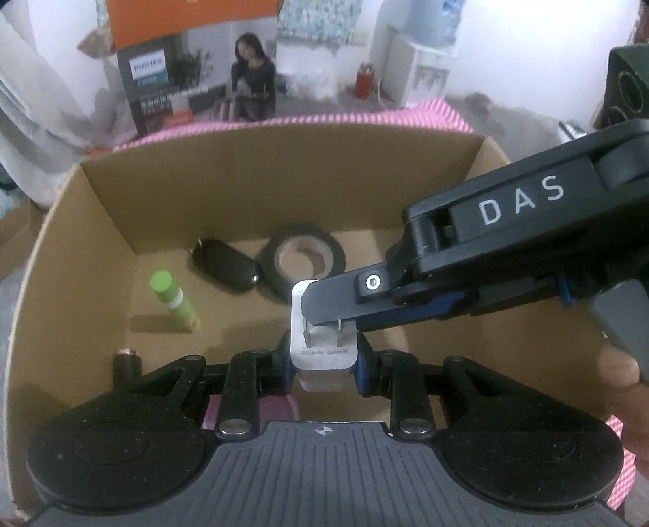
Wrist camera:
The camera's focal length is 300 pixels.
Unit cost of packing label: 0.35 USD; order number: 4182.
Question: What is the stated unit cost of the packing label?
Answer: 0.35 USD

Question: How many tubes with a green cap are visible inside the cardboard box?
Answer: There is one tube with a green cap.

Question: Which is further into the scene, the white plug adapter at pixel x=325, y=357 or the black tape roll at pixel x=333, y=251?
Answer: My answer is the black tape roll.

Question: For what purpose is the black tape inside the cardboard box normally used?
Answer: It is normally used for binding, sealing or insulating items.

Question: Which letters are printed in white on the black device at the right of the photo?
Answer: The letters printed on the device are "DAS".

